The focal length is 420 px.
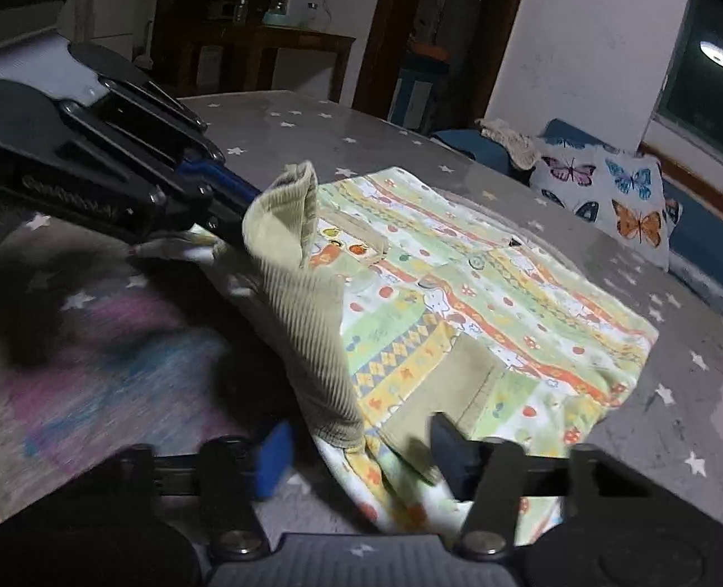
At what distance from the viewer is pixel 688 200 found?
4.358ft

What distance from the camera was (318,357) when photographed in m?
0.134

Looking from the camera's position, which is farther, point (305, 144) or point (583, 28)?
point (583, 28)

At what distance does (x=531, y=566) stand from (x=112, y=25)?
4.617 m

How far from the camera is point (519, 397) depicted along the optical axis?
0.214 metres

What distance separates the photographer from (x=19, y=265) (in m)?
0.216

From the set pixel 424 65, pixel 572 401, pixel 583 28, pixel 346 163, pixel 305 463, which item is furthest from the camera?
pixel 424 65

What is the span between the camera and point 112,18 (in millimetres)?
2813

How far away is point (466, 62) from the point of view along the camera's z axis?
352.7 centimetres

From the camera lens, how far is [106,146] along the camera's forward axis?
114 millimetres

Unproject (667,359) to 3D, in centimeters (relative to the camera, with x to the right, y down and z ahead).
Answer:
(28.1, 5.6, 30.0)

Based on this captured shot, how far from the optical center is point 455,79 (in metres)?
3.556

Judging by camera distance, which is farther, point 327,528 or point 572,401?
point 572,401

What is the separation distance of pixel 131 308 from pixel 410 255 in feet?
0.680

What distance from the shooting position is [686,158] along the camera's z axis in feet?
5.467

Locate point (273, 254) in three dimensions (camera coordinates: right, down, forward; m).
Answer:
(-0.028, -0.013, 0.129)

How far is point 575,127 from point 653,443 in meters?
1.912

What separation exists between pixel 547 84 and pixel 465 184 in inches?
65.41

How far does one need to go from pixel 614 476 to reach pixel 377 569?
0.055 metres

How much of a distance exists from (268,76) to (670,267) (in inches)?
111.09

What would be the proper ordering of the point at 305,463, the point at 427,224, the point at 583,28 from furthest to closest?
the point at 583,28 > the point at 427,224 > the point at 305,463

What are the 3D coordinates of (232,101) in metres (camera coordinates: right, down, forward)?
(-0.223, -0.337, 0.644)

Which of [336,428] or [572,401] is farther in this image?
[572,401]
